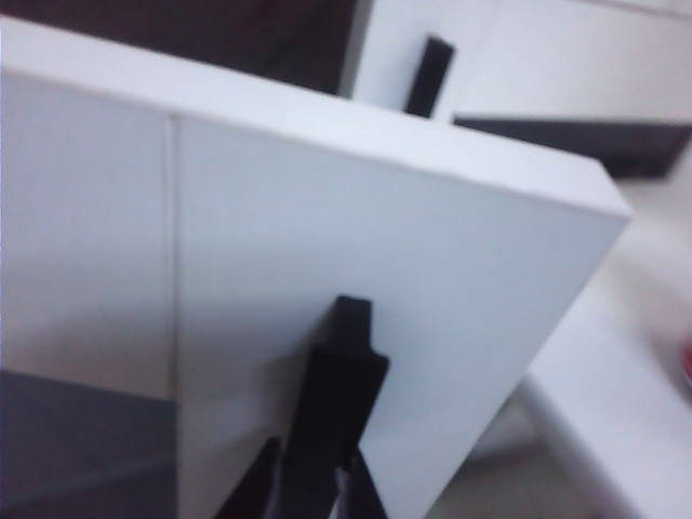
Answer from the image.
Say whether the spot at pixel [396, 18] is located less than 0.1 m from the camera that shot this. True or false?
false
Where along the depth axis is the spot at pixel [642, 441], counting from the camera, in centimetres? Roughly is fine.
19 cm
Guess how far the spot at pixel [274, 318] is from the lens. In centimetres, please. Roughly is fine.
10 cm
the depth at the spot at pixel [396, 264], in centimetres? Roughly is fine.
9 cm
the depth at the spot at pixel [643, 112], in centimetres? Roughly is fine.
35 cm
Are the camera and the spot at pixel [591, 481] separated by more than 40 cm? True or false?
false
